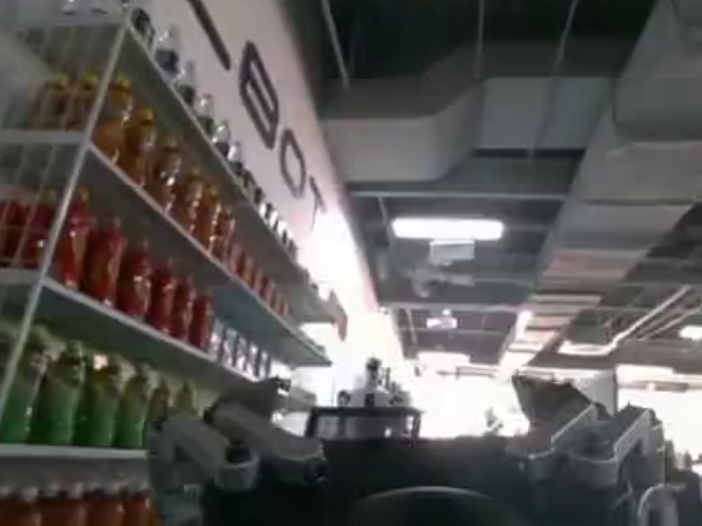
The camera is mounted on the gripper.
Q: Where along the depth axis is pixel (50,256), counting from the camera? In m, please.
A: 0.734 meters.
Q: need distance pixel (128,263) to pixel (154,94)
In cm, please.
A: 31.3 centimeters.
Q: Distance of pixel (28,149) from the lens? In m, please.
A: 0.811 meters.
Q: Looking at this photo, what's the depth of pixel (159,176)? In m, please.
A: 1.038 meters.
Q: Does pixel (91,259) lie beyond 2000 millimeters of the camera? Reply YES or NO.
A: NO.
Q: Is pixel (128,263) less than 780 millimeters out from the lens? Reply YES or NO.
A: NO.
